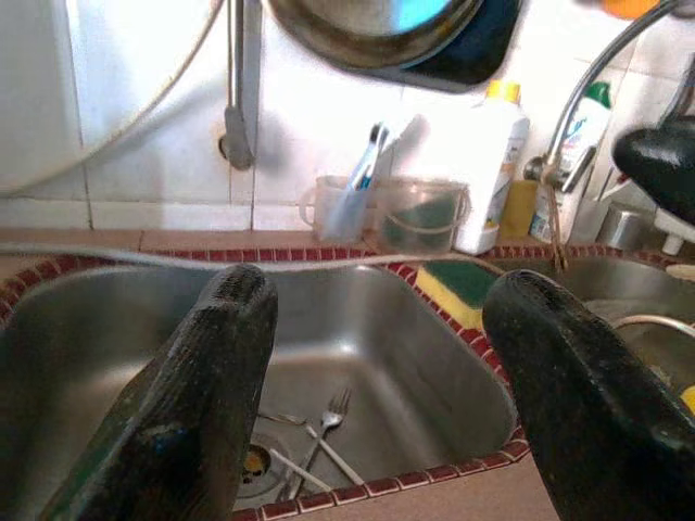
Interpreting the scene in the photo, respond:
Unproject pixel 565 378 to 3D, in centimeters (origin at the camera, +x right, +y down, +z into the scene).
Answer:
(3.5, 2.0, 7.2)

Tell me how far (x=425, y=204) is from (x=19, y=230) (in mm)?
447

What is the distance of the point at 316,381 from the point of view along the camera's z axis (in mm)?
544

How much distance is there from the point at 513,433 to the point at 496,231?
14.10 inches

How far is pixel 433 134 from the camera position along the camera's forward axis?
23.96 inches

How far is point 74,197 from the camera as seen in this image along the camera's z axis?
0.486 m

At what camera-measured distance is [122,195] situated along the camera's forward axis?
503mm

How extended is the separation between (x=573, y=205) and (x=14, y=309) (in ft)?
2.309

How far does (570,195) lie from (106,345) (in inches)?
25.61

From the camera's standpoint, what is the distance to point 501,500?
0.800 feet

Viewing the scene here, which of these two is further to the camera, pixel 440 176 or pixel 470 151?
pixel 440 176

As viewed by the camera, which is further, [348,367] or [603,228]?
[603,228]

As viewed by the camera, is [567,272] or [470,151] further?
[567,272]

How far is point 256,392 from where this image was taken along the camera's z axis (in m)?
0.089

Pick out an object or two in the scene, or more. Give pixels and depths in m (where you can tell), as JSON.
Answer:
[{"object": "white bottle", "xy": [491, 163], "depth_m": 0.553}, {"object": "glass jar", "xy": [418, 215]}, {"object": "green sponge", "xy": [462, 284], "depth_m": 0.447}]

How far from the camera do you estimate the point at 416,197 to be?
0.505 meters

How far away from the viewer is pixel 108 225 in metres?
0.511

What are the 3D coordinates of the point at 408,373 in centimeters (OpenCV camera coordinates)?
(6.6, 13.5, 50.0)
